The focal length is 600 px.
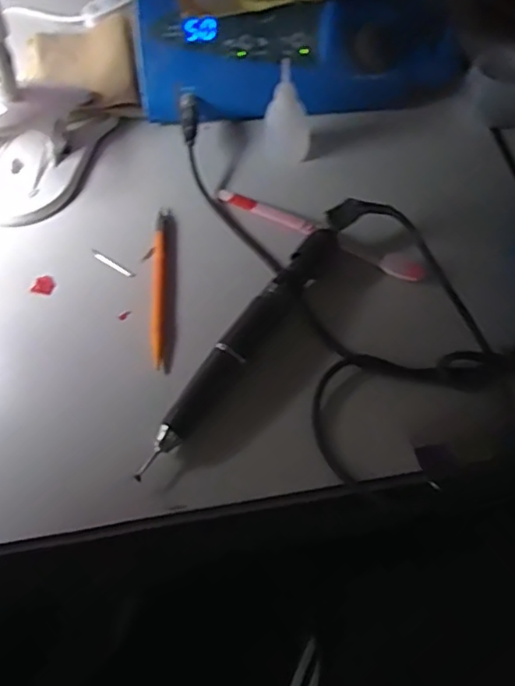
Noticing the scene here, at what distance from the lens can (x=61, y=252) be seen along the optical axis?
46.0 centimetres

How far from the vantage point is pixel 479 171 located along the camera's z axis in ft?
1.557

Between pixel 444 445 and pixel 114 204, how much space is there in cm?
30.2

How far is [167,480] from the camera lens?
1.233ft

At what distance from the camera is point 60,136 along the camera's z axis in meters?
0.476

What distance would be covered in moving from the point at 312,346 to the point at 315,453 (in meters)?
0.073

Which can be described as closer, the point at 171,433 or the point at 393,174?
the point at 171,433

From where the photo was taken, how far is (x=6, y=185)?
1.562 feet

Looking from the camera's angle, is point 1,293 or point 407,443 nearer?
point 407,443

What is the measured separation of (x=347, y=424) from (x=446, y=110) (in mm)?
288

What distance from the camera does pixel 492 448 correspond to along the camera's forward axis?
0.372 meters

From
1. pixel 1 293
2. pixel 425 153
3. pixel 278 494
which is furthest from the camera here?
pixel 425 153

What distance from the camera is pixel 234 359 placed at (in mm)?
391

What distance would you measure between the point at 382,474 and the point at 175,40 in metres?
0.362

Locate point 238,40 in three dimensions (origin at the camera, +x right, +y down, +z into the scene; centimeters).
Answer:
(-1.5, -24.1, 47.4)

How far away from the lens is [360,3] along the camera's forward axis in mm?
467

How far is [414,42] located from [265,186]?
0.550 ft

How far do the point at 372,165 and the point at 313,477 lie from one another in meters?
0.262

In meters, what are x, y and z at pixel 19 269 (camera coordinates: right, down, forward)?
(-0.181, -0.056, 0.454)

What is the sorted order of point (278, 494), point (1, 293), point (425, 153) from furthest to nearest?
point (425, 153)
point (1, 293)
point (278, 494)

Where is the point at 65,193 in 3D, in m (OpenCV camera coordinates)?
(-0.155, -0.120, 0.479)

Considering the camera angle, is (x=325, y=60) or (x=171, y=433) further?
(x=325, y=60)

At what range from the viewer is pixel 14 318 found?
1.429 feet
